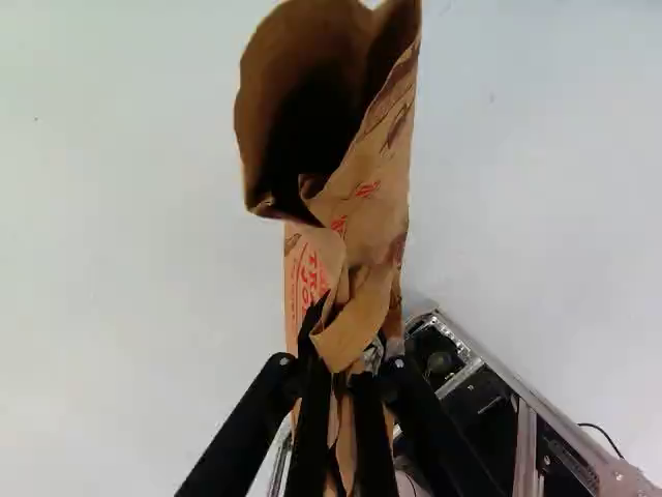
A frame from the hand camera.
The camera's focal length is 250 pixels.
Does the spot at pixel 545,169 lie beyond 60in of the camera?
no
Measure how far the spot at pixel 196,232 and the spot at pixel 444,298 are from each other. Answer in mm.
698mm
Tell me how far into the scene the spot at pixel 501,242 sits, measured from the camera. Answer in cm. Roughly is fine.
67cm
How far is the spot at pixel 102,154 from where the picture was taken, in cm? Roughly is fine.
62cm
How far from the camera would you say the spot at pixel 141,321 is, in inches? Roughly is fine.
27in
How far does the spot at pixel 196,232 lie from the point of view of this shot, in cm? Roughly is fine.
65cm
